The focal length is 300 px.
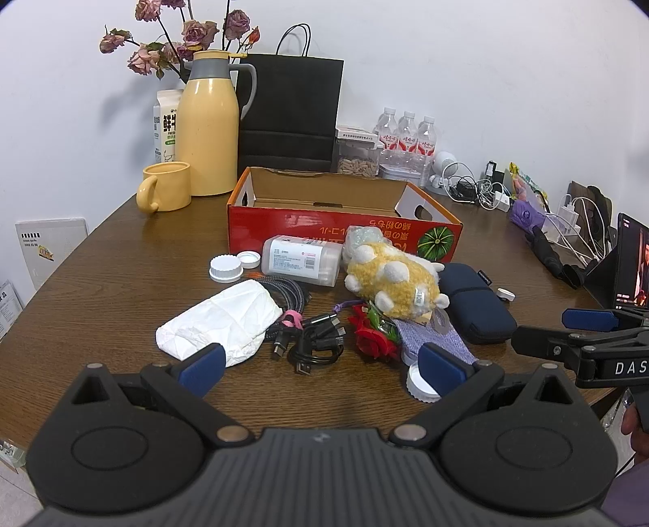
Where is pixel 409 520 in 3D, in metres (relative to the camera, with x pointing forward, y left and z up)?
(0.035, -0.014, -0.040)

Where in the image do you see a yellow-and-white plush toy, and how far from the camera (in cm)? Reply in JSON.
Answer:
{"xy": [391, 280], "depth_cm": 24.9}

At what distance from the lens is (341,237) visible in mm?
390

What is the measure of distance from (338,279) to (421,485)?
0.33m

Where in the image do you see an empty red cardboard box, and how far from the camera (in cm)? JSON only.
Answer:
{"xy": [340, 232], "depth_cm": 38.6}

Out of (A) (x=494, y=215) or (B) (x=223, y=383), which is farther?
(A) (x=494, y=215)

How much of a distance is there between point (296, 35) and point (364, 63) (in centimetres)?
20.3

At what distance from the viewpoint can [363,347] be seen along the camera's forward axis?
0.26 m

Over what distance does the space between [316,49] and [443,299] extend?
760 mm

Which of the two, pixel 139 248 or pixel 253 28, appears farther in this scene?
pixel 253 28

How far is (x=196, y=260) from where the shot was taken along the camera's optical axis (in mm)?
374

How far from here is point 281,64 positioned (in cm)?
59.7

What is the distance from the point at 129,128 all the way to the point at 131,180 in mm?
166

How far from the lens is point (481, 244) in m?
0.55

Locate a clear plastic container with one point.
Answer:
[300,259]

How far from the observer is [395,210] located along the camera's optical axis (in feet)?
2.03

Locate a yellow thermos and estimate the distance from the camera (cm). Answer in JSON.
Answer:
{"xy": [209, 126], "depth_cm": 51.6}

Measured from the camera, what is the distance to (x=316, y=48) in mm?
660

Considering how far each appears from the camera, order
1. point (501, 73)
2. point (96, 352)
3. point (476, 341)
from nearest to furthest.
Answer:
point (96, 352)
point (476, 341)
point (501, 73)

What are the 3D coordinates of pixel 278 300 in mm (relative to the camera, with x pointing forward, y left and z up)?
(301, 44, -29)

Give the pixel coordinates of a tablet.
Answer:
(630,263)

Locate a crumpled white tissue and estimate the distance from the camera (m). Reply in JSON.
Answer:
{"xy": [221, 320], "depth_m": 0.259}

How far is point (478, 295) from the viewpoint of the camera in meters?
0.33
